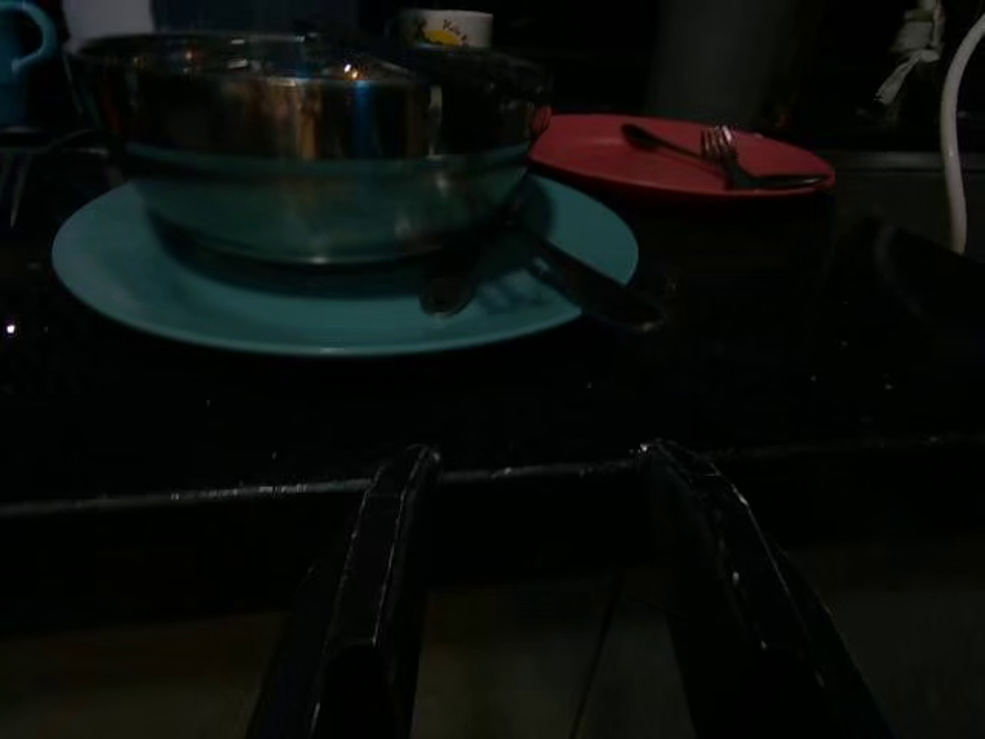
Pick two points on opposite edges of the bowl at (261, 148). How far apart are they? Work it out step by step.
Real span ≈ 13.7 cm
Edge pixels: (111, 145), (524, 154)
Span in pixels = sqrt((524 - 111)^2 + (154 - 145)^2) = 413 px
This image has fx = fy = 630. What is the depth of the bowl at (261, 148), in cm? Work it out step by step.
Distance = focal length * real span / span in pixels = 630 * 13.7 / 413 = 20.9 cm
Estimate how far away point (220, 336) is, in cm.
17.5
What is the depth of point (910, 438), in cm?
18.8
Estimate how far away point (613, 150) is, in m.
0.471
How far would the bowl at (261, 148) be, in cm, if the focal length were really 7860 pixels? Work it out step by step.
Distance = focal length * real span / span in pixels = 7860 * 13.7 / 413 = 260.7 cm
